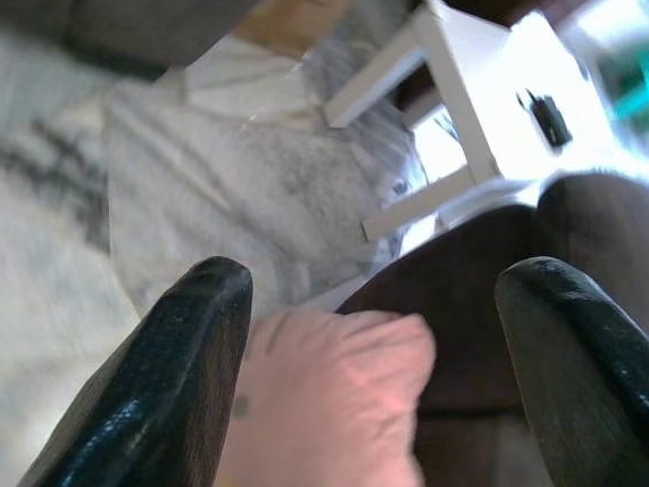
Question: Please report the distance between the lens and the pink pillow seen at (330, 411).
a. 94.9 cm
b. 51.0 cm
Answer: b.

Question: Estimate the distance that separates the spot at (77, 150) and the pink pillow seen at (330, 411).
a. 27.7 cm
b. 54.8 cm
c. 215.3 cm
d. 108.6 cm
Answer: b.

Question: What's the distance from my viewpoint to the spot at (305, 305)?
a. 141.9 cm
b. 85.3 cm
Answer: b.

